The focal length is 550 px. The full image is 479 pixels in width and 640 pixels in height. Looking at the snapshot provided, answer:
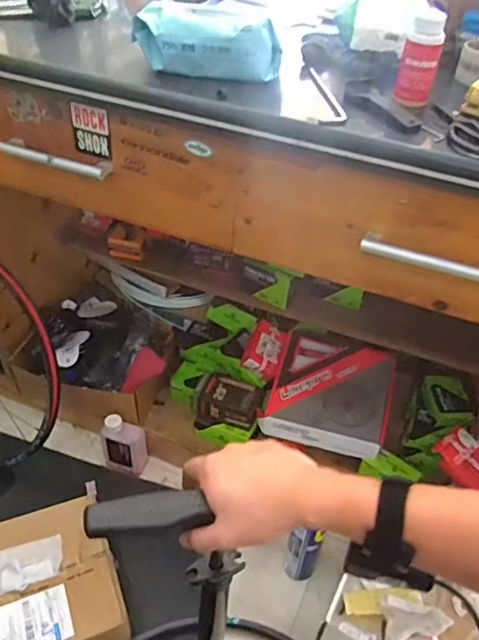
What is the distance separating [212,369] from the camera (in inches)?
51.80

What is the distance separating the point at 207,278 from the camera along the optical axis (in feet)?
4.143

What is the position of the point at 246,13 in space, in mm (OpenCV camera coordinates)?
(15, -558, 1056)

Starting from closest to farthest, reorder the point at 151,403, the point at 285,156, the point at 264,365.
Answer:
the point at 285,156, the point at 264,365, the point at 151,403

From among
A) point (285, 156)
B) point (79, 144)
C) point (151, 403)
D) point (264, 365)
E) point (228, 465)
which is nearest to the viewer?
point (228, 465)

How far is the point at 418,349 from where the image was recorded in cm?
116.2

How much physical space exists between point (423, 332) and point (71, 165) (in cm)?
76.1

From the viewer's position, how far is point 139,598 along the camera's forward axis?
1.057m

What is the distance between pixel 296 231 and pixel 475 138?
247mm

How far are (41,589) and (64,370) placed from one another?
0.437m

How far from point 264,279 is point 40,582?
709mm

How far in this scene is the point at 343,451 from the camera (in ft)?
3.661

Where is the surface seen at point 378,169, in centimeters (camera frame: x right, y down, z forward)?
(16.7, -17.8, 66.7)

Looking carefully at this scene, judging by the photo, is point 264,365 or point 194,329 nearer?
point 264,365

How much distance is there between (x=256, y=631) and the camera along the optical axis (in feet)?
3.272

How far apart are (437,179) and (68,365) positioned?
0.872 metres

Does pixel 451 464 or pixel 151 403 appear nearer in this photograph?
pixel 451 464

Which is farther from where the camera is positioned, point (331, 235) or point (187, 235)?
point (187, 235)

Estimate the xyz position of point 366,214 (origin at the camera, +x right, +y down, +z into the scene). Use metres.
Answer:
(0.165, -0.134, 0.717)

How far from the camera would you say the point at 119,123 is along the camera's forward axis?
0.795 m

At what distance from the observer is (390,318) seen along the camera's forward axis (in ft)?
3.872

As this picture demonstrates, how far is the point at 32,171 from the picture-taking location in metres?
0.911

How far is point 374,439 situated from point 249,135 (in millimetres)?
724
